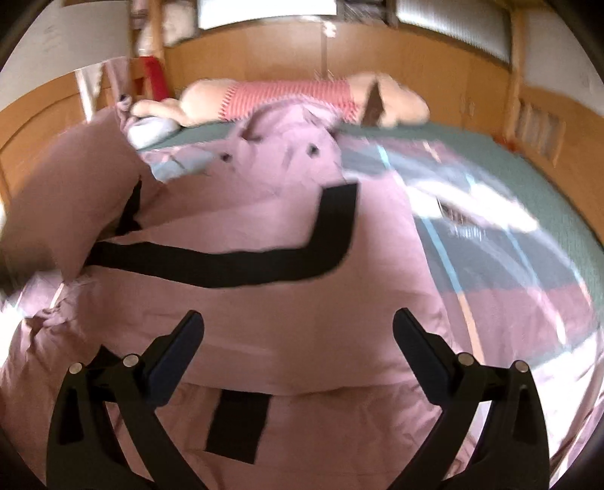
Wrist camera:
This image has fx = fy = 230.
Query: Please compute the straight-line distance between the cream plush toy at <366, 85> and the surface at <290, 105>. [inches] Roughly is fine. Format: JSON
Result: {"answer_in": 16}
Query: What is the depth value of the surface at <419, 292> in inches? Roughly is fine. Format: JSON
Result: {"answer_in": 8}
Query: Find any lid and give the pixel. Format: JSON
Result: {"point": null}
